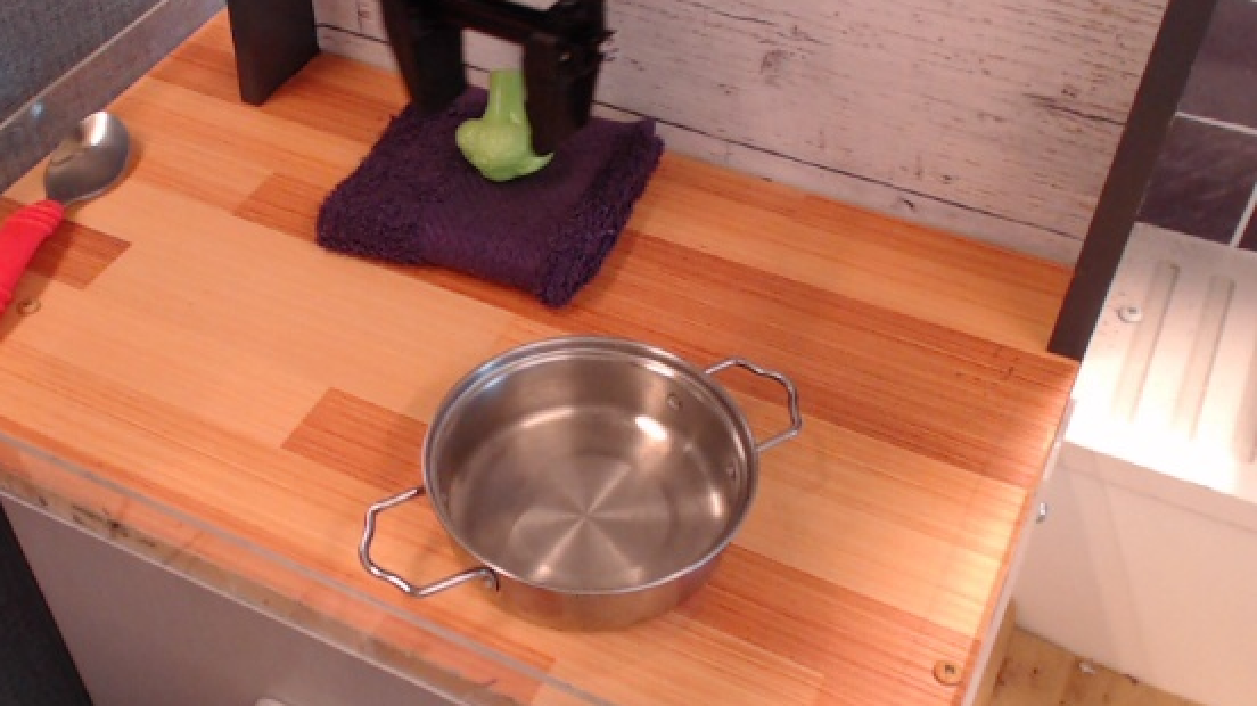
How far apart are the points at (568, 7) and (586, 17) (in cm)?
1.0
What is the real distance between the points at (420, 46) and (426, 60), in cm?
0.7
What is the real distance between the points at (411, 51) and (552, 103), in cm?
6.3
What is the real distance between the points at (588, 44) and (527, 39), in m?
0.020
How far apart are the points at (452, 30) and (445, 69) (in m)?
0.015
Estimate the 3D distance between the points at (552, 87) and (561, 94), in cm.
0.5
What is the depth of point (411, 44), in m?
0.496
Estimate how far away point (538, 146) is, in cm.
48.7
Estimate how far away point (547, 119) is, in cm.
47.4
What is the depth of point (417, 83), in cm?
50.7
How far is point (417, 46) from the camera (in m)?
0.500
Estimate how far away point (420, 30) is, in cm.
49.8
